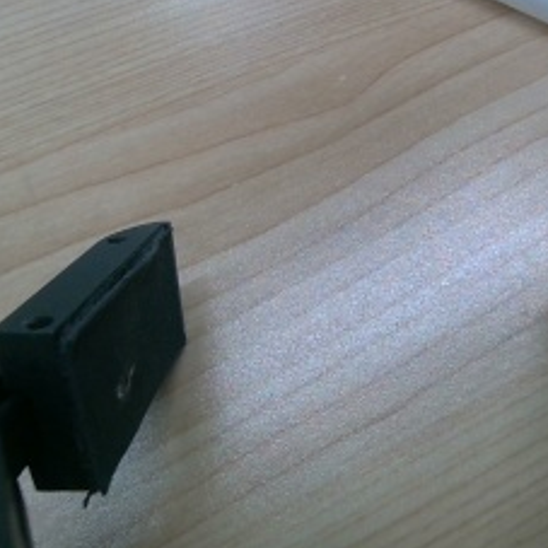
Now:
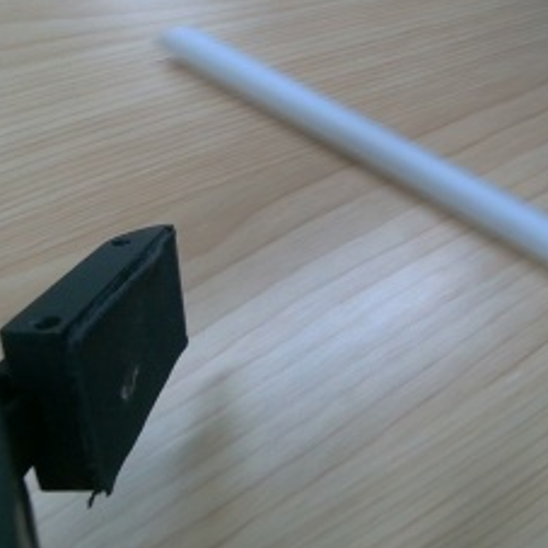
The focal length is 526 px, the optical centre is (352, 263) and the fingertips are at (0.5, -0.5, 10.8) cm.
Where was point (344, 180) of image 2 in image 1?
[499, 29]
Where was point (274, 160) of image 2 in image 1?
[413, 10]
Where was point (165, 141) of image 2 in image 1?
out of view
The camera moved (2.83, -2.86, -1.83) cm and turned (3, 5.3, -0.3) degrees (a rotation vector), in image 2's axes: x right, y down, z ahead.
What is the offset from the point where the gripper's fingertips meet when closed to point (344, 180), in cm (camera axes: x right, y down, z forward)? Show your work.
In image 1: (499, 29)
Lens distortion: small
Corrected for the turn = (499, 29) rotated by (-3, -5.3, 0.3) degrees = (446, 66)
Parallax in y = 66 − 180 = -114 px
Pixels from centre = 66 − 263 = -197 px
Depth = (focal length × move down − pixels from centre × move ahead) ÷ parallax = (526 × (-2.86) − (-197) × (-1.83)) ÷ (-114) = (-1504.36 − 360.51) ÷ (-114) = -1864.87 ÷ (-114) = 16.4 cm
Right of the camera = (x − centre x) × depth ÷ focal length = (344 − 352) × 16.4 ÷ 526 = -0.2 cm
Down from the camera = (y − centre y) × depth ÷ focal length = (180 − 263) × 16.4 ÷ 526 = -2.6 cm
Offset = (right, down, depth) − fingertips = (-0.2, -2.6, 16.4) − (0.5, -0.5, 10.8) = (-0.7, -2.1, 5.6) cm
Between the fingers? no
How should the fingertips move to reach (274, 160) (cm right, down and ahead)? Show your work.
In image 1: (413, 10)
Lens distortion: small
Corrected for the turn = (413, 10) rotated by (-3, -5.3, 0.3) degrees = (364, 45)
Parallax in y = 45 − 160 = -115 px
Pixels from centre = 45 − 263 = -218 px
Depth = (focal length × move down − pixels from centre × move ahead) ÷ parallax = (526 × (-2.86) − (-218) × (-1.83)) ÷ (-115) = (-1504.36 − 398.94) ÷ (-115) = -1903.3 ÷ (-115) = 16.6 cm
Right of the camera = (x − centre x) × depth ÷ focal length = (274 − 352) × 16.6 ÷ 526 = -2.5 cm
Down from the camera = (y − centre y) × depth ÷ focal length = (160 − 263) × 16.6 ÷ 526 = -3.3 cm
Offset = (right, down, depth) − fingertips = (-2.5, -3.3, 16.6) − (0.5, -0.5, 10.8) = (-3.0, -2.8, 5.8) cm
Between the fingers? no
